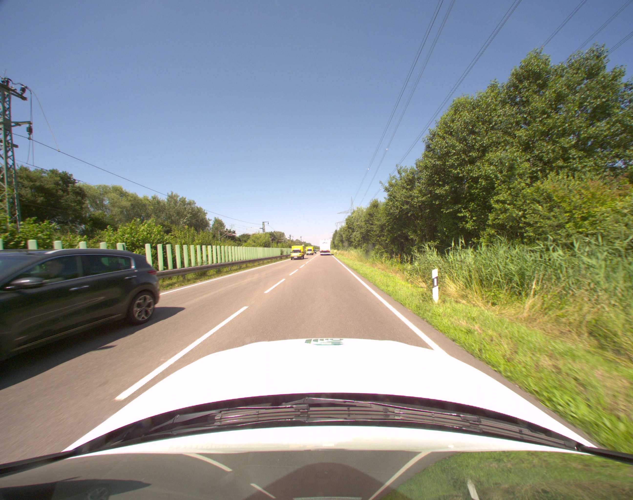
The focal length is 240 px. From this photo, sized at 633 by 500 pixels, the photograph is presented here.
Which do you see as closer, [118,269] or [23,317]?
[23,317]

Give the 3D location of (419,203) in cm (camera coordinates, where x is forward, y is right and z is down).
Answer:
(1401, 584, -264)

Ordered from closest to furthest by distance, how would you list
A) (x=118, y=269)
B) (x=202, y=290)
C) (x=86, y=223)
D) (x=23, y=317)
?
(x=23, y=317)
(x=118, y=269)
(x=202, y=290)
(x=86, y=223)

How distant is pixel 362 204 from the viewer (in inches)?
1424

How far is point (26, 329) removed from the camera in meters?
3.14

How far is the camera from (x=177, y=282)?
6479 mm

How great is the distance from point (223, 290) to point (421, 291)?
717cm

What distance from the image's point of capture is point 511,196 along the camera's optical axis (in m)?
8.78

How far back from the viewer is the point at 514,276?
627cm

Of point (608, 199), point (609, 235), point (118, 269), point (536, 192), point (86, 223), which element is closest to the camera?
point (118, 269)

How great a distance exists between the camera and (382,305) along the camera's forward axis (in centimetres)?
634

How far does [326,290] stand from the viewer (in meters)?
8.85

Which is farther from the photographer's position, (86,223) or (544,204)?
(86,223)

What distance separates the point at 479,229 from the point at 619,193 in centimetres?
393

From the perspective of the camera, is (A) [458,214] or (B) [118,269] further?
(A) [458,214]

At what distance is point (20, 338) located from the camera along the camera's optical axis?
124 inches

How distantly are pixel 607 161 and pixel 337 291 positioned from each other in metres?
9.86

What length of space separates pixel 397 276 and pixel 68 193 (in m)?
50.3

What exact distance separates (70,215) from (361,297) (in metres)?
48.0

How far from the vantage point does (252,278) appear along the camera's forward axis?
13.2 metres

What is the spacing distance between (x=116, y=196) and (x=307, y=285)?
6201 centimetres

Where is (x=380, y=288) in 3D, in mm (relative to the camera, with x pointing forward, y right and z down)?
(8934, 2240, 1489)

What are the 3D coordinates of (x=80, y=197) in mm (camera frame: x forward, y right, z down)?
(38673, -39270, -8201)
